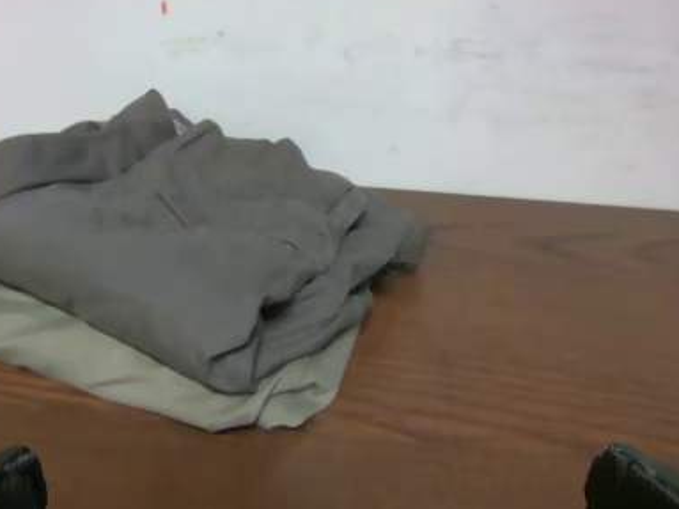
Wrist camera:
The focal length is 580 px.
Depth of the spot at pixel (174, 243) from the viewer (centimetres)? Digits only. 34.7
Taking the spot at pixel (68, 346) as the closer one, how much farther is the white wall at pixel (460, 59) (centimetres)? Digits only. 22.2
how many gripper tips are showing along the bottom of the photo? two
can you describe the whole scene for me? a rumpled pile of dark grey and lighter grey-green fabric sits on the left side of a brown wood-grain surface. behind it is a white wall with some scuffs and a small red mark, and dark gripper tips poke in at the bottom corners.
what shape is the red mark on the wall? a short, narrow upright dash
